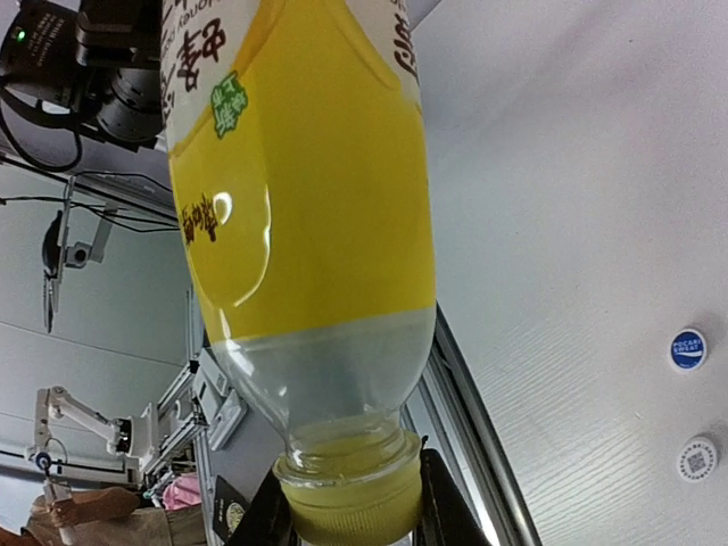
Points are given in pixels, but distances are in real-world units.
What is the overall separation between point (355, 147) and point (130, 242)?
1456mm

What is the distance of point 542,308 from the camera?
0.297 meters

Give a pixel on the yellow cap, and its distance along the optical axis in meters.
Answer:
(347,512), 0.065 meters

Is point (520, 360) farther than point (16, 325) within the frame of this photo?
No

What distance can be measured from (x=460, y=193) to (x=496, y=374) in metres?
0.190

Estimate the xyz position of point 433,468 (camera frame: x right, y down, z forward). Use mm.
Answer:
(18, 45, 82)

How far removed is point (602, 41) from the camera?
295mm

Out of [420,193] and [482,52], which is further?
[482,52]

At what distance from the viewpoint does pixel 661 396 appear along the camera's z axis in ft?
0.671

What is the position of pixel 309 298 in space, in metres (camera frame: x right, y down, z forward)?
(-0.007, 0.004, 0.061)

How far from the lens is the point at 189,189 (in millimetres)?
65

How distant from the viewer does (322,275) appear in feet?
0.199

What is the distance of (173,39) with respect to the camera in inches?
2.52

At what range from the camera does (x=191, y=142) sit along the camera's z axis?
6.3 cm

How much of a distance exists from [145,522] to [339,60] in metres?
1.031

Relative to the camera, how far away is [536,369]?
11.27 inches

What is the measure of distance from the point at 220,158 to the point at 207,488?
0.744m

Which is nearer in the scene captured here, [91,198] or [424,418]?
[424,418]
